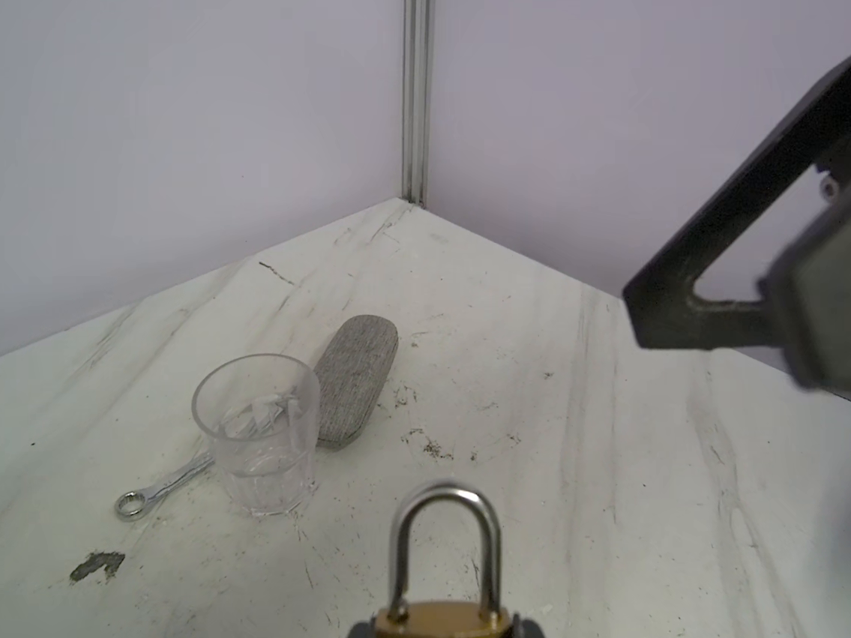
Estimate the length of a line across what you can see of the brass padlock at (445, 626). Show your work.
Real span ~ 2.4 cm
Endpoints: (374, 626), (510, 626)
Span in pixels = 510 - 374 = 136 px
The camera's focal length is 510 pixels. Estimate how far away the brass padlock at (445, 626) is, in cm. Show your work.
Depth = focal length * real span / span in pixels = 510 * 2.4 / 136 = 9.0 cm
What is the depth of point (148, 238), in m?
0.57
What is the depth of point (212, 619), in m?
0.33
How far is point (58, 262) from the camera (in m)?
0.51
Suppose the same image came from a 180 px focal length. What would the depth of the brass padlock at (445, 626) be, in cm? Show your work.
Depth = focal length * real span / span in pixels = 180 * 2.4 / 136 = 3.2 cm
